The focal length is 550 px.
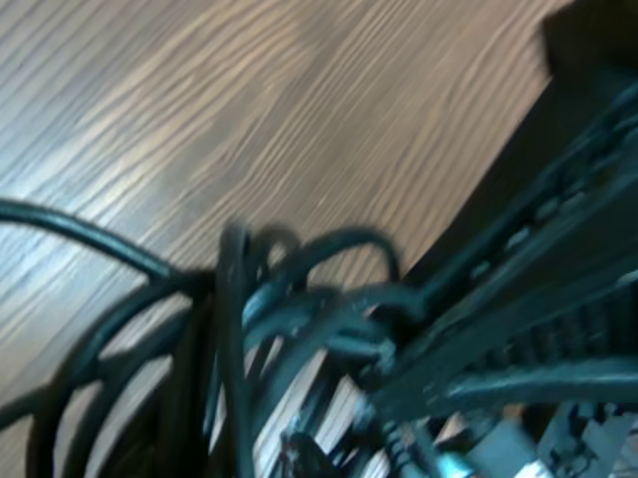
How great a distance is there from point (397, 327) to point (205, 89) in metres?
0.260

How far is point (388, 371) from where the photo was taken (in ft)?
0.409

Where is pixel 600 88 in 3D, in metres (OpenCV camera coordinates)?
(0.055, -0.030, 0.118)

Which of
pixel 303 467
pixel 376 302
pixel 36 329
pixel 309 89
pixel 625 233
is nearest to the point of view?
pixel 303 467

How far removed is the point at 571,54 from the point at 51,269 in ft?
0.845

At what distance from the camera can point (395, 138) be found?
411 millimetres

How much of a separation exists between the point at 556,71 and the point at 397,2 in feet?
1.066

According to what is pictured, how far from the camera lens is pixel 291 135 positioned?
368 mm

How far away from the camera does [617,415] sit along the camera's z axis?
429mm

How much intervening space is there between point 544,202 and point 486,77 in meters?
0.375

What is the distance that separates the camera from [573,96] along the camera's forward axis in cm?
12.1

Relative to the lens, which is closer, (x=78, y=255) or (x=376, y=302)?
(x=376, y=302)

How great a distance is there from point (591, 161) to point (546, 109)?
1.5 cm

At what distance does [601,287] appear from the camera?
10.7cm

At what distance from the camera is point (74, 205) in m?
0.292

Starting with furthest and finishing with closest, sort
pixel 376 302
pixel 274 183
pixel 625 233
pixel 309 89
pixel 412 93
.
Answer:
pixel 412 93 > pixel 309 89 > pixel 274 183 > pixel 376 302 > pixel 625 233

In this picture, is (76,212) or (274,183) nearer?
(76,212)

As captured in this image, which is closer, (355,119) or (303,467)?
(303,467)

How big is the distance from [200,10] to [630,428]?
42.9cm

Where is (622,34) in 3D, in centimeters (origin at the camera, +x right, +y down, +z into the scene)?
(6.2, -4.3, 12.6)

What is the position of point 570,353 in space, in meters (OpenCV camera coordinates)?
(0.055, 0.025, 0.129)

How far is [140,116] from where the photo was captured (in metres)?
0.318

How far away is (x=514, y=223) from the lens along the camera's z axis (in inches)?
4.71
